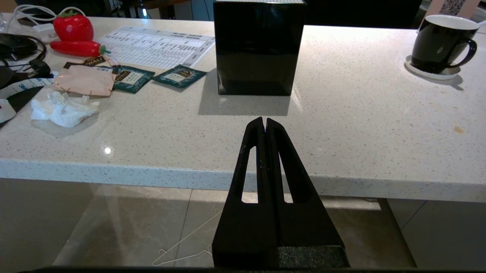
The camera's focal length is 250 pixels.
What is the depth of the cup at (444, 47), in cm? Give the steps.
Actual size ~ 11.7 cm
Endpoints: (440, 72), (451, 16)
Size in pixels = sqrt((451 - 440)**2 + (72 - 16)**2) = 57 px
Depth = focal length * actual size / size in pixels = 250 * 11.7 / 57 = 51.3 cm
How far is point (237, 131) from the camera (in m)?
0.380
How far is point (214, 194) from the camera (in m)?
1.305
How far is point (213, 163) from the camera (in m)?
0.330
